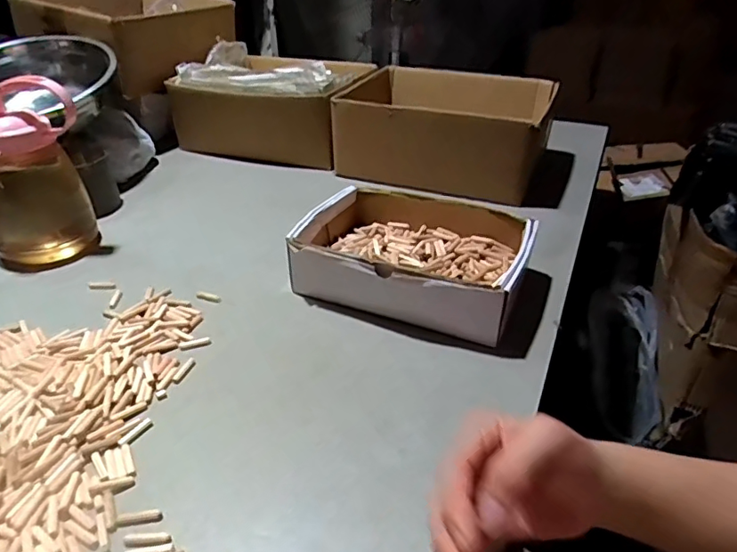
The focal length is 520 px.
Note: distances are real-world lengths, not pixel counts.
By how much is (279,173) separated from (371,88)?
32.8 cm

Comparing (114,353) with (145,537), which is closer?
(145,537)

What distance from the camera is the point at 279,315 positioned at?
0.547 m

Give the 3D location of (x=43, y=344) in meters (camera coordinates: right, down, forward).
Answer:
(-0.314, 0.066, 0.503)

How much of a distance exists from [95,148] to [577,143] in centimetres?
84.0

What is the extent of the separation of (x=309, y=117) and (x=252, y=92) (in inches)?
4.16

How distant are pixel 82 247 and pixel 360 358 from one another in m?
0.414

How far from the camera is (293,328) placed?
52.7cm

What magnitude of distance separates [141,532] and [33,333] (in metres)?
0.270

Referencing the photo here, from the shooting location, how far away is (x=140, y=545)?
1.116 ft

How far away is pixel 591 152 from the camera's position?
1014mm

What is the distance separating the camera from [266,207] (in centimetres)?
77.1

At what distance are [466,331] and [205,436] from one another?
0.864 ft

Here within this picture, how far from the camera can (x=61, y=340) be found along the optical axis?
507 millimetres

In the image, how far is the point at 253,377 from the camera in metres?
0.464

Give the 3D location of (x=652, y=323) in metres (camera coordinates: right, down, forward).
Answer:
(0.545, 0.091, 0.998)

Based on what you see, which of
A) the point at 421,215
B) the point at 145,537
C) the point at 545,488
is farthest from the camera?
the point at 421,215

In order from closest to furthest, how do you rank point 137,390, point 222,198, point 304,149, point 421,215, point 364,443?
point 364,443, point 137,390, point 421,215, point 222,198, point 304,149

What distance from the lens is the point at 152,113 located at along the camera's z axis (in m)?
0.970

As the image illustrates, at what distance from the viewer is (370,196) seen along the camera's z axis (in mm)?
670

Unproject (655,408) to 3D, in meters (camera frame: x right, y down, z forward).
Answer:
(0.511, 0.235, 0.926)

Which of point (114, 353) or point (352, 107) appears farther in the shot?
point (352, 107)

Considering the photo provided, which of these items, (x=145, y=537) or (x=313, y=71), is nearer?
(x=145, y=537)
